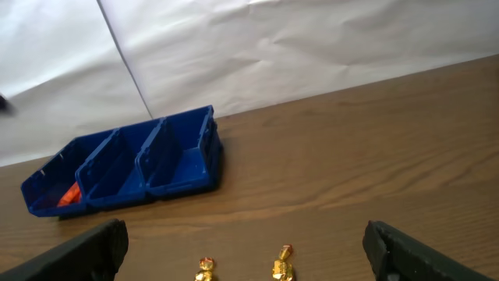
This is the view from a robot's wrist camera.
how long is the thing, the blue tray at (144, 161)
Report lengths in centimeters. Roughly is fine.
Approx. 31 cm.
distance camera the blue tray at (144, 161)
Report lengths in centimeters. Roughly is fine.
Approx. 38 cm.
